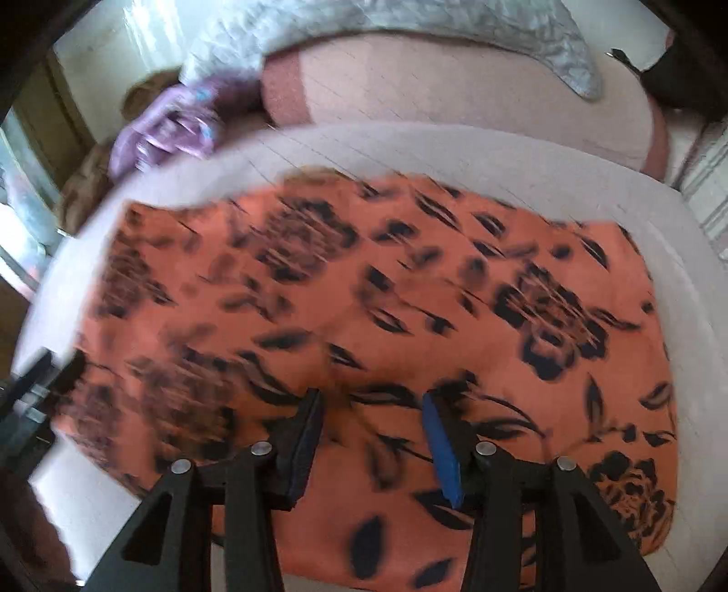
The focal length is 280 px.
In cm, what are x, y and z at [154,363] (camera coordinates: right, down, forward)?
(-14.3, 3.2, 14.7)

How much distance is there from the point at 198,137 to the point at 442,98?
15.73 inches

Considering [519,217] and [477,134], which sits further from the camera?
[477,134]

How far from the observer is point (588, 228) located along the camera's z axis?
174 millimetres

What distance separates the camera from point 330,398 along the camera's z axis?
128mm

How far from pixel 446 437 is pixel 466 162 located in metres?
0.296

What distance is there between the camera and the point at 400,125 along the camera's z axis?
1.077ft

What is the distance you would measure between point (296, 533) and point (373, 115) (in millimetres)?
509

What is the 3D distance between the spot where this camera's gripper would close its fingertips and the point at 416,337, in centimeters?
3.9

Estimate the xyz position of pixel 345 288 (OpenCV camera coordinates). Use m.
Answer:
(-0.012, -0.016, 0.167)

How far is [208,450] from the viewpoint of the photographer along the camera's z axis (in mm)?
116

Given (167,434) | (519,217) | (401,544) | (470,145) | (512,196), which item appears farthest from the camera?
(470,145)

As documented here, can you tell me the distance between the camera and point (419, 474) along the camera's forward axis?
10.7 cm

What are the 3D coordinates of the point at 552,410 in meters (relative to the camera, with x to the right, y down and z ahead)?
(0.097, 0.050, 0.116)

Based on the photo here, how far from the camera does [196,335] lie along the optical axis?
157mm

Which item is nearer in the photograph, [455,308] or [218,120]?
[455,308]

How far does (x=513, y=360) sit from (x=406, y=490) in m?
0.085

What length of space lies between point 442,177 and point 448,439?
255 mm

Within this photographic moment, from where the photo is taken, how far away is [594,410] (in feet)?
0.364

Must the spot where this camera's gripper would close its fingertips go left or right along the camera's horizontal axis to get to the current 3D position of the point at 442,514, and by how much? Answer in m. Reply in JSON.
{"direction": "right", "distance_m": 0.032}

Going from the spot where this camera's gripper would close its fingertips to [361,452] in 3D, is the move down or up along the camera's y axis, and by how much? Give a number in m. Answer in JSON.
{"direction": "down", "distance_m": 0.024}

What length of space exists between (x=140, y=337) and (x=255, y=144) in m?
0.330

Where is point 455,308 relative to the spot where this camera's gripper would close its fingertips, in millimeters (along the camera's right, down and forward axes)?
(50, -41, 24)

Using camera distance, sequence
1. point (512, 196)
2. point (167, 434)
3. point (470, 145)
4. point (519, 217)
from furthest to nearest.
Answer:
1. point (470, 145)
2. point (512, 196)
3. point (519, 217)
4. point (167, 434)

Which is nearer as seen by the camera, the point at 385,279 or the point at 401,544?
the point at 401,544

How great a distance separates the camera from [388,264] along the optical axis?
0.573 feet

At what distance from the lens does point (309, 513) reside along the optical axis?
0.099 m
